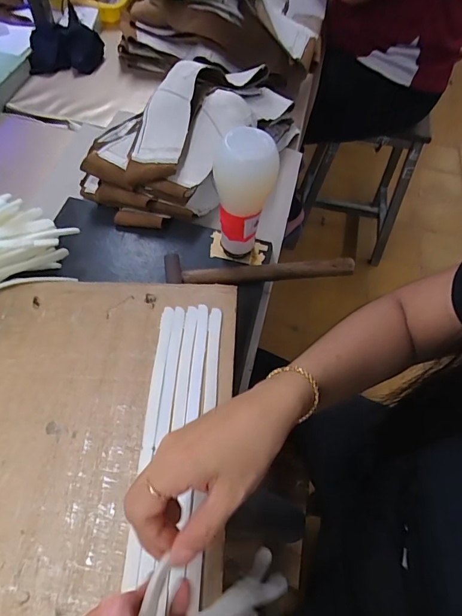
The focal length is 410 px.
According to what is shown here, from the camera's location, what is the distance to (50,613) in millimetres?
318

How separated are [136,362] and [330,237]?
4.003 ft

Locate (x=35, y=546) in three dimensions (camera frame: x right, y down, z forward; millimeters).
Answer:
(-164, 200, 343)

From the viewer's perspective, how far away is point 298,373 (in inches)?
12.30

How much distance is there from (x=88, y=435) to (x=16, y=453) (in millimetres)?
68

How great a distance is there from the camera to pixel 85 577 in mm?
330

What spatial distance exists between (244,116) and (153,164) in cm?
15.0

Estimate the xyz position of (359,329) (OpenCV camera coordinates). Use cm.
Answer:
(11.8, 2.0, 37.4)

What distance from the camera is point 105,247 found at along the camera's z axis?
1.847ft

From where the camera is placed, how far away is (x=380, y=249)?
1487 millimetres

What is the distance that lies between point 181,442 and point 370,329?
0.201m

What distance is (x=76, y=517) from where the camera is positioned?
0.353m

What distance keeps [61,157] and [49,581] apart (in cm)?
63.7

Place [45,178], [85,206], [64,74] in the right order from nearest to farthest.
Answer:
[85,206]
[45,178]
[64,74]

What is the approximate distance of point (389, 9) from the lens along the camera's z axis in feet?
3.043

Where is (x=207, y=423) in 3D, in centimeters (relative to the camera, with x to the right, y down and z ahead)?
(-1.6, 8.0, 28.1)

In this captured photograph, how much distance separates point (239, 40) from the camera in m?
0.752

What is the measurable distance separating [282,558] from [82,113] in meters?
0.794

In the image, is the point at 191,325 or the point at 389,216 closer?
the point at 191,325

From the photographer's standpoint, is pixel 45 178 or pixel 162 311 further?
pixel 45 178

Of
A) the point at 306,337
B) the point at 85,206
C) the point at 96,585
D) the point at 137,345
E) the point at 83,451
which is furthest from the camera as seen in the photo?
the point at 306,337

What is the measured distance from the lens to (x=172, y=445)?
27.2 cm

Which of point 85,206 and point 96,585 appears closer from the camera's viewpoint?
point 96,585
